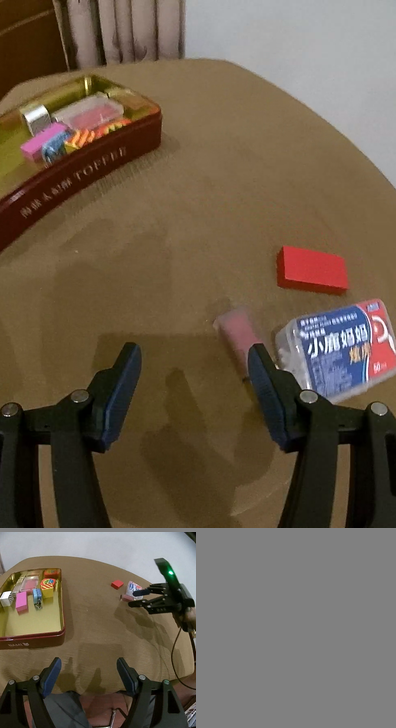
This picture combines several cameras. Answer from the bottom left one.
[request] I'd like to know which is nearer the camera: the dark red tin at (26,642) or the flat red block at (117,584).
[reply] dark red tin
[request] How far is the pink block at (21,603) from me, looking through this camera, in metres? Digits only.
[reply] 0.163
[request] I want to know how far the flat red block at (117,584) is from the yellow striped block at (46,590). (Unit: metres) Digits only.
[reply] 0.247
